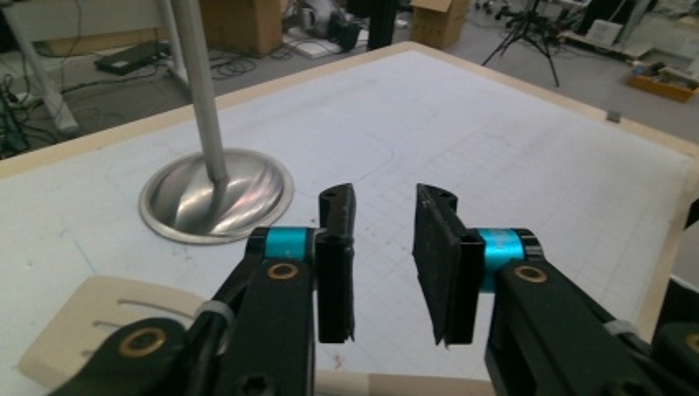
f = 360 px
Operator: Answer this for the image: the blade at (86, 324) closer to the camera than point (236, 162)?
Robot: Yes
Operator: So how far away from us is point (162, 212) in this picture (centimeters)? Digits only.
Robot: 32.8
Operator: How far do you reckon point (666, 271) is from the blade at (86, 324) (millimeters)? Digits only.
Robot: 473
